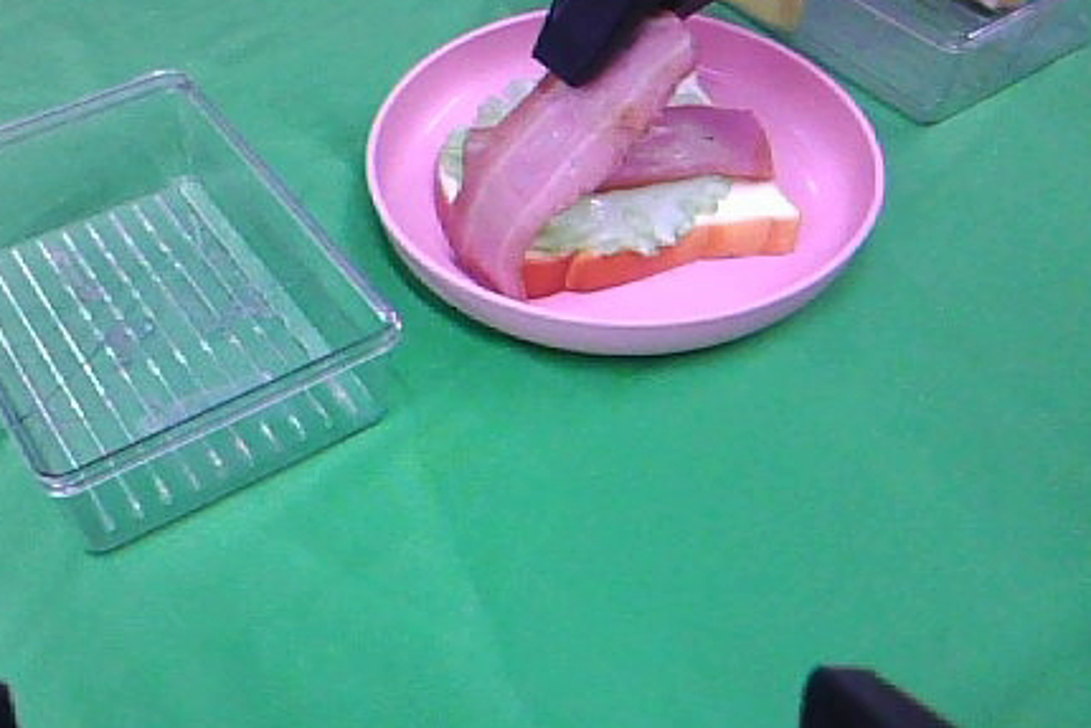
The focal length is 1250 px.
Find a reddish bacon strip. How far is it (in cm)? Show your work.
Position in the image: (556, 145)
Edges: (518, 105), (608, 171)
Apparent span = √((608 - 518)² + (171 - 105)²) = 112 px
True span ≈ 4.4 cm
Distance from the camera = focal length · true span / apparent span = 1250 · 4.4 / 112 = 49.1 cm
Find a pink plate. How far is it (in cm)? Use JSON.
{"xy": [699, 305], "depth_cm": 49.7}
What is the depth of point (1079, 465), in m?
0.448
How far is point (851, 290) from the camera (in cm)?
50.7
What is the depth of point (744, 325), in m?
0.473
